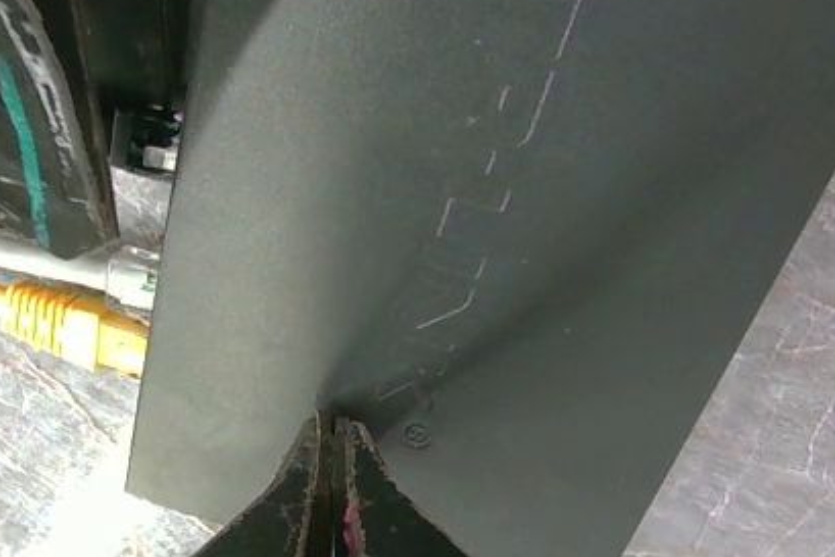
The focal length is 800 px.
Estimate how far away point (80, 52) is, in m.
0.103
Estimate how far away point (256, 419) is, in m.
0.153
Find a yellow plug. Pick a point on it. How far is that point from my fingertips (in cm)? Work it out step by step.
Where the fingertips would meet: pixel (334, 442), depth ≈ 14.9 cm
Yellow plug: pixel (66, 323), depth ≈ 16.2 cm
Forward = object depth - fingertip depth = 16.2 - 14.9 = 1.3 cm
Right of the fingertips ≈ -5.5 cm
Down from the fingertips ≈ -2.2 cm
Total distance = √(forward² + right² + down²) = √(1.3² + (-5.5)² + (-2.2)²) = 6.1 cm
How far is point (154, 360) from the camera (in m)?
0.151
